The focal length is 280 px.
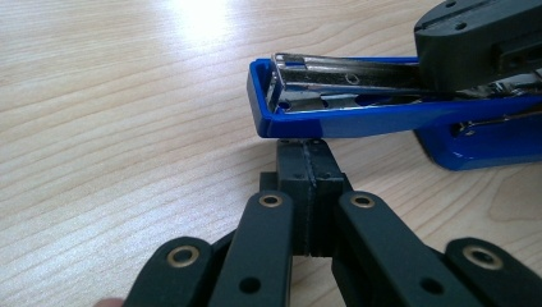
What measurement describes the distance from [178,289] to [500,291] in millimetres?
48

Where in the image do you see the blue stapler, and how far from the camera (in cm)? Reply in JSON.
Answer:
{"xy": [357, 111], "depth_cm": 8.0}

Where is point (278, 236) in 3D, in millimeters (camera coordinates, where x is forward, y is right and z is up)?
(46, 1, -14)

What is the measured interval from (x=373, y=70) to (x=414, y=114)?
1.9cm

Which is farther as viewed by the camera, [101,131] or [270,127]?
[101,131]

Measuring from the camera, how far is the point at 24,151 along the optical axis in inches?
4.08

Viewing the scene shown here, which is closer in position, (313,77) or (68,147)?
(313,77)

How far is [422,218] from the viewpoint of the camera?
0.112 m

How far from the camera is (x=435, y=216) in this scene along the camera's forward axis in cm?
11.3

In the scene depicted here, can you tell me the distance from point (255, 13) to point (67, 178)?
5.08 inches

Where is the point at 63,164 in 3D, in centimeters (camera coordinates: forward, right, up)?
(10.3, -7.8, -0.4)

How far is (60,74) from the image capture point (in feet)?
0.404

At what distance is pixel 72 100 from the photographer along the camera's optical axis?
11.8 cm

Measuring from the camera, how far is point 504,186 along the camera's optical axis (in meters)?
0.125

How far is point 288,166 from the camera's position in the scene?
69 millimetres

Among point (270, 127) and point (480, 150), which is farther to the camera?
point (480, 150)

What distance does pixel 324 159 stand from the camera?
0.074m

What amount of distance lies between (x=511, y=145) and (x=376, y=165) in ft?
0.207
